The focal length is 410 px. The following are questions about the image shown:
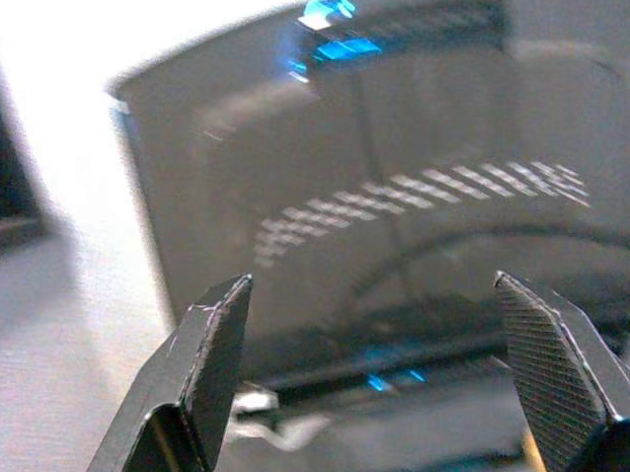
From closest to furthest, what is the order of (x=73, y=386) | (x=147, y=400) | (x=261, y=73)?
(x=147, y=400)
(x=261, y=73)
(x=73, y=386)

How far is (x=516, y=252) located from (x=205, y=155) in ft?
0.863

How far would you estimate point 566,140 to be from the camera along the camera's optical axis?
0.315m

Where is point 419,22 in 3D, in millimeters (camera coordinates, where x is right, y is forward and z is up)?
(75, 291, 152)

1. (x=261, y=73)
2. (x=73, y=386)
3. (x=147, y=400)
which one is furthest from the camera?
(x=73, y=386)

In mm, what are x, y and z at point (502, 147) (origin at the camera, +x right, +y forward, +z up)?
(145, 314, 68)

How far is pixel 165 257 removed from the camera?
34.2 cm

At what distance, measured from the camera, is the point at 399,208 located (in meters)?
0.325

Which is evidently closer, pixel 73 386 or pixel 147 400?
pixel 147 400

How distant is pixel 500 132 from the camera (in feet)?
1.017

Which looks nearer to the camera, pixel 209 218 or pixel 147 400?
pixel 147 400

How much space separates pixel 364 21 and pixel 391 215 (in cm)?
14.2

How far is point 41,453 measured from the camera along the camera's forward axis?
37.3 cm

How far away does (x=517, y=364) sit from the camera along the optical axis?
0.098 meters

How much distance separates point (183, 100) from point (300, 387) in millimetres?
249

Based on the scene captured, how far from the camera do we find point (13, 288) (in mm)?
368

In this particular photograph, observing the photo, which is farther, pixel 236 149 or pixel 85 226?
pixel 85 226

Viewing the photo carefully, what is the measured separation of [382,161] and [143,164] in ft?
0.613

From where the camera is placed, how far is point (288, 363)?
0.350 m

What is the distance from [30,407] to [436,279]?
374mm

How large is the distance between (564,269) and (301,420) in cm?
25.8

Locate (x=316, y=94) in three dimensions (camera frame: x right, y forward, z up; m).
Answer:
(0.001, 0.298, 0.102)

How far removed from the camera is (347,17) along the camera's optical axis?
290mm
